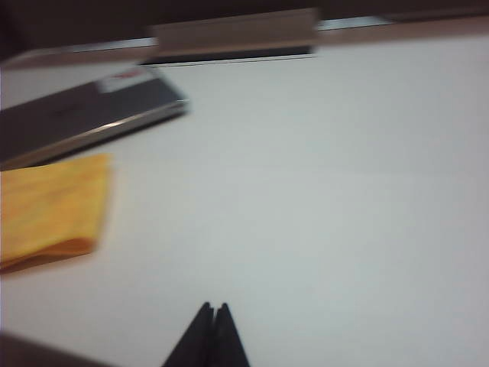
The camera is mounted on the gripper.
### Does the rag at x=50, y=211 lie left or right of the jaws? Reply in plain English.
Confirmed: left.

### Estimate how much forward motion is left before the fingertips draw even with the rag at x=50, y=211. (Unit: millimeters) Reply in plain English.
198 millimetres forward.

